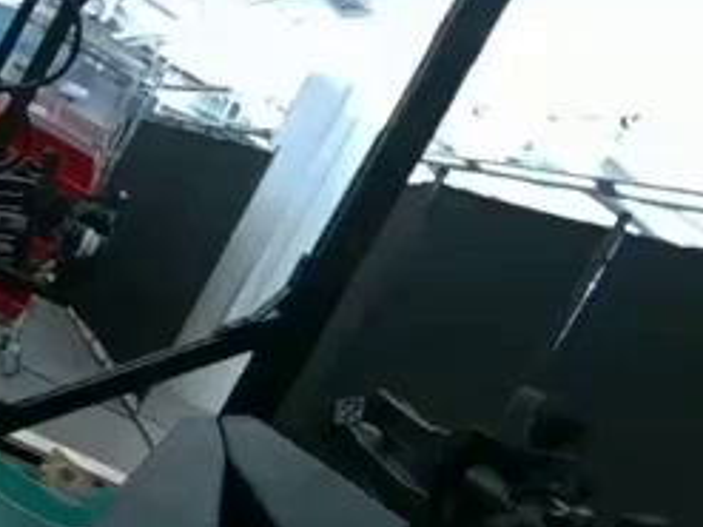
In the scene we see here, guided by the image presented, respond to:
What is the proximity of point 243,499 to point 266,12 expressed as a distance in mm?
5562

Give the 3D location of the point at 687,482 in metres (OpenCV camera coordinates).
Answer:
(0.777, 0.526, 2.396)

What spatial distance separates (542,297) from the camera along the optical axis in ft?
9.71

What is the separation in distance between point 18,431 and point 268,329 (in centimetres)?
23.9

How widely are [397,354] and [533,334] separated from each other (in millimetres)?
508

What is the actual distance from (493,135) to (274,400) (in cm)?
392.9

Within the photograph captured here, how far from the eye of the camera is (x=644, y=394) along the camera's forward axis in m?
2.59

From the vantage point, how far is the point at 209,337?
30.70 inches

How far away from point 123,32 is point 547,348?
3361 millimetres

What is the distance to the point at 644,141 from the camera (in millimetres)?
4475

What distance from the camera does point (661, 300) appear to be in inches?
106.42

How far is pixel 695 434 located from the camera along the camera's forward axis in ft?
8.04

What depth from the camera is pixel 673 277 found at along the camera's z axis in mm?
2724

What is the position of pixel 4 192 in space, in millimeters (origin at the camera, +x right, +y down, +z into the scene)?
(-227, -48, 577)

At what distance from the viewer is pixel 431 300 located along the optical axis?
10.671 feet

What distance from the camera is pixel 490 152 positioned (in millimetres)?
4614

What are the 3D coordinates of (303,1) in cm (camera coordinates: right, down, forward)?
(-29.8, -150.2, 542.6)

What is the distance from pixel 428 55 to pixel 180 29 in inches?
186.80
